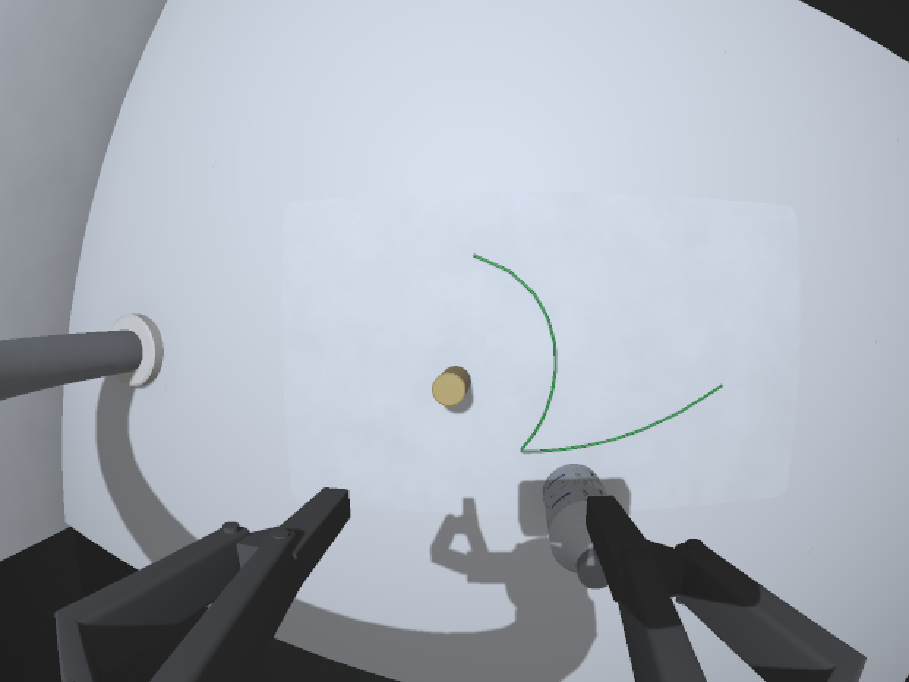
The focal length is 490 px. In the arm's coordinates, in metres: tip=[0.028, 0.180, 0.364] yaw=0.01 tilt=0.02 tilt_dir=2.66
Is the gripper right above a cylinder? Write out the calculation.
Cylinder: pixel (451, 387)
Going straight down, the gripper lands at: (497, 375)
Offset right in the image ~ -0.039 m
Offset up in the image ~ -0.004 m
Image right, in the arm's axes = (cos(yaw), sin(yaw)) = (cos(0.01), sin(0.01)) = (1.000, 0.010)
Image up, in the arm's axes = (-sin(yaw), cos(yaw)) = (-0.010, 1.000)
Move = offset right * image right + offset up * image up = -0.039 * (1.000, 0.010) + (-0.004) * (-0.010, 1.000) = (-0.039, -0.004) m
Target = tip + move = (0.028, 0.180) + (-0.039, -0.004) = (-0.011, 0.176) m
Distance to move = sqrt((-0.039)**2 + (-0.004)**2) = 0.039 m
Lined up (within 0.02 m)? 0.039 >= 0.02, so no
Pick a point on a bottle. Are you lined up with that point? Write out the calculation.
Bottle: pixel (570, 521)
Going straight down, the gripper lands at: (497, 375)
Offset right in the image ~ 0.063 m
Offset up in the image ~ -0.102 m
Image right, in the arm's axes = (cos(yaw), sin(yaw)) = (cos(0.01), sin(0.01)) = (1.000, 0.010)
Image up, in the arm's axes = (-sin(yaw), cos(yaw)) = (-0.010, 1.000)
Move = offset right * image right + offset up * image up = 0.063 * (1.000, 0.010) + (-0.102) * (-0.010, 1.000) = (0.064, -0.101) m
Target = tip + move = (0.028, 0.180) + (0.064, -0.101) = (0.092, 0.079) m
Distance to move = sqrt(0.064**2 + (-0.101)**2) = 0.120 m
Lined up (within 0.02 m)? 0.120 >= 0.02, so no
